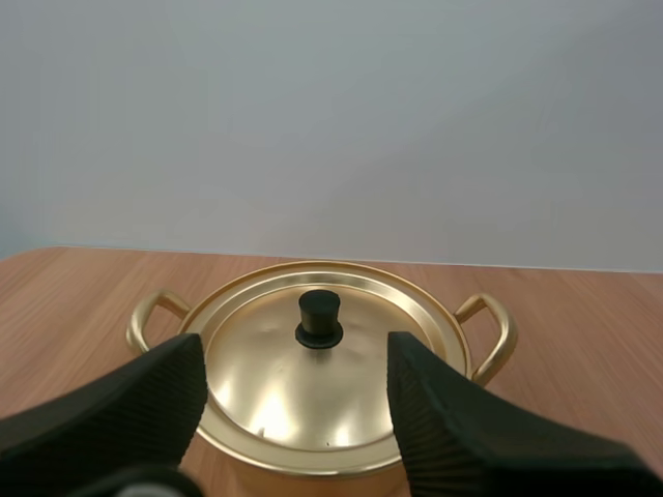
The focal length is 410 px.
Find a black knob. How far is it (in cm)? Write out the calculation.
Pixel: (318, 330)
Endpoints: (319, 290), (319, 348)
Size in the image = 348 − 290 = 58 px
True size ≈ 3.1 cm
Depth = focal length × true size / size in the image = 410 × 3.1 / 58 = 21.9 cm
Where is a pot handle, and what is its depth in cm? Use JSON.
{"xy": [480, 300], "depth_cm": 25.0}
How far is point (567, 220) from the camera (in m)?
0.425
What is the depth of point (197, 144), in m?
0.396
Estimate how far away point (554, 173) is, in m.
0.401
